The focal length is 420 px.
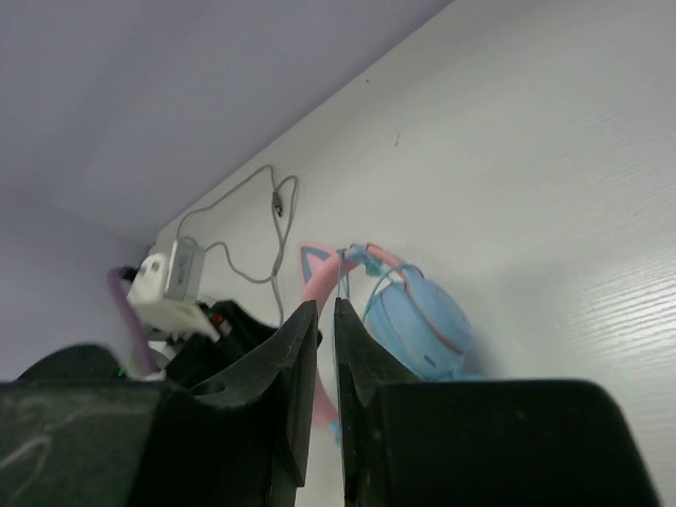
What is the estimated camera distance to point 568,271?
34.0 centimetres

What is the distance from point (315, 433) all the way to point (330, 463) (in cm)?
3.7

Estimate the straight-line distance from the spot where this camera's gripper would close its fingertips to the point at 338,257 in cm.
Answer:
22.5

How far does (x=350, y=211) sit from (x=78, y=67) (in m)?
0.481

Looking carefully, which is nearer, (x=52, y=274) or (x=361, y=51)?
(x=361, y=51)

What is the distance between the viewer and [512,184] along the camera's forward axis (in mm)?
406

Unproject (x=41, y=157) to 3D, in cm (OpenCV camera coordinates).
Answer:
(-55.8, -18.5, 77.1)

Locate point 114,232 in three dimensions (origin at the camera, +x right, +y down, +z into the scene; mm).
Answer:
(-526, -56, 966)

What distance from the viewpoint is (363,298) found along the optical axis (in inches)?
18.72

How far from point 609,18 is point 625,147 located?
0.154 meters

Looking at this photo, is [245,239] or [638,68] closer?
[638,68]

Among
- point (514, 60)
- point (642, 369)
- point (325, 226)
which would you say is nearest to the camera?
point (642, 369)

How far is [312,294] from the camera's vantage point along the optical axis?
0.383m

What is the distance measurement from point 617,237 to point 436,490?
0.360 metres

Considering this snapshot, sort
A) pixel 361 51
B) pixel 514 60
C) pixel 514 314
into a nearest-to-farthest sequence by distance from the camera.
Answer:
pixel 514 314 → pixel 514 60 → pixel 361 51

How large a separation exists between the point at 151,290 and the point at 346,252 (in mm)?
164

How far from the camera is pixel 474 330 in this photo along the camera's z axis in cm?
37.4

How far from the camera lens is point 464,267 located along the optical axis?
40.6 centimetres

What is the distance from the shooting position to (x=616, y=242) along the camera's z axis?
0.325 m

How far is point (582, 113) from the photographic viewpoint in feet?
1.264

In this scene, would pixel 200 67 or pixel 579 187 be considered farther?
pixel 200 67

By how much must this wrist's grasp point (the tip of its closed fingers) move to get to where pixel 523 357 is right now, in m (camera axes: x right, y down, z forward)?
(0.154, 0.063, 0.188)

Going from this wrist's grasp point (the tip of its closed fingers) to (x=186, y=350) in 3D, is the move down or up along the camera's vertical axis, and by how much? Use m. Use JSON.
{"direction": "down", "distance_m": 0.046}

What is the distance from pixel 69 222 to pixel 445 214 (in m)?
0.831

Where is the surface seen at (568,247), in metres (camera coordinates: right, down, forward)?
(0.192, -0.008, 0.348)

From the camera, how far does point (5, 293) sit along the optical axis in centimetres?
75.3

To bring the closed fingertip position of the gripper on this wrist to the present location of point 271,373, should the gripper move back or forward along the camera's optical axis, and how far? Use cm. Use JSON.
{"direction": "back", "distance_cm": 6.3}
